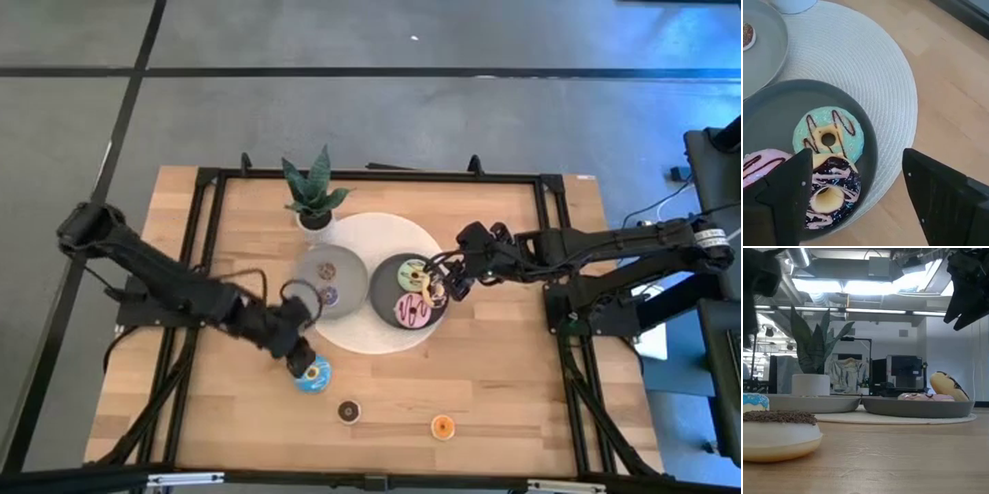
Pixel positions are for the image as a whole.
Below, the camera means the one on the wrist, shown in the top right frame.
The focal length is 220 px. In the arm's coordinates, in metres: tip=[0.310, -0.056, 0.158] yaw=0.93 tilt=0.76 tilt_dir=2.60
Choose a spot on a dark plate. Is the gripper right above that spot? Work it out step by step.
Dark plate: pixel (756, 133)
Where the gripper would land: (863, 190)
Error right in the image ~ -0.136 m
Error up in the image ~ 0.075 m
Image right, in the arm's axes = (cos(yaw), sin(yaw)) = (cos(0.93), sin(0.93)) = (0.598, 0.802)
Image up, in the arm's axes = (-sin(yaw), cos(yaw)) = (-0.802, 0.598)
Move = error right * image right + error up * image up = -0.136 * (0.598, 0.802) + 0.075 * (-0.802, 0.598) = (-0.141, -0.064) m
Goal = tip + move = (0.310, -0.056) + (-0.141, -0.064) = (0.169, -0.120) m
Length of the move = sqrt((-0.141)**2 + (-0.064)**2) = 0.155 m
Lined up (within 0.02 m)? 0.155 >= 0.02, so no
